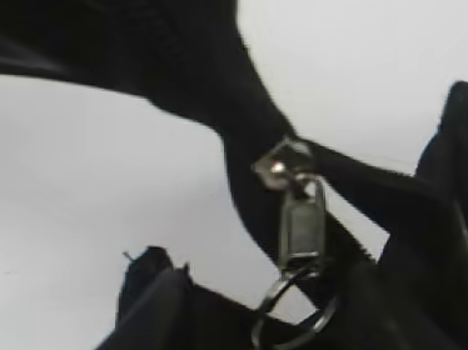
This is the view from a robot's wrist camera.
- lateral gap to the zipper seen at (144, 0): 1.9 centimeters left.
